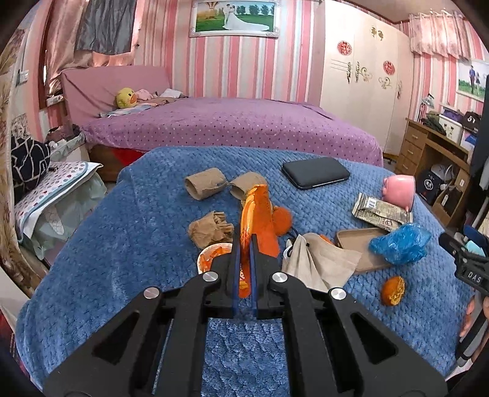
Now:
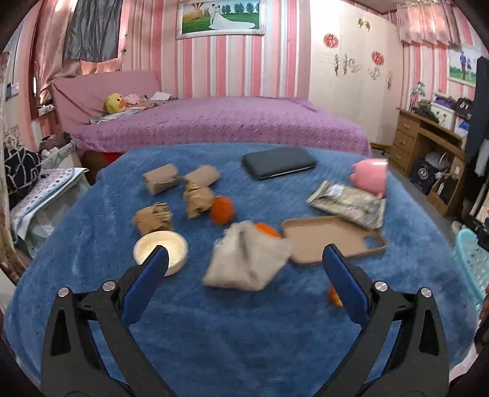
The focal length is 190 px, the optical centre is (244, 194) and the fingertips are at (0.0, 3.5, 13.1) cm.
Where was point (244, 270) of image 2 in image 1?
[319, 280]
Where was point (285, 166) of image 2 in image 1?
[325, 177]
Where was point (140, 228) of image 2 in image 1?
[198, 240]
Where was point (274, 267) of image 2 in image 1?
[344, 276]
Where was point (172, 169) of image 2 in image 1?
[218, 174]
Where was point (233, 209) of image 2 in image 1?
[291, 220]
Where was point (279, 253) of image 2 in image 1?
[347, 263]
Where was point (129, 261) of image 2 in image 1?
[187, 277]
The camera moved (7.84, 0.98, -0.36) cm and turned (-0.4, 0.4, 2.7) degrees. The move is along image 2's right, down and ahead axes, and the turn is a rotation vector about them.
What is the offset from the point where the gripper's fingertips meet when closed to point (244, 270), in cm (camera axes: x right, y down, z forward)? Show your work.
In image 1: (319, 280)
Lens distortion: too large to triangulate
Depth by eye ≈ 17.0 cm
Right of the camera ≈ 0.0 cm
Down from the camera ≈ 7.2 cm
From the fingertips = (right, down, depth) - fingertips = (0.0, 7.2, 17.0) - (0.0, 3.5, 13.1) = (0.0, 3.7, 3.9) cm
Between the fingers? no
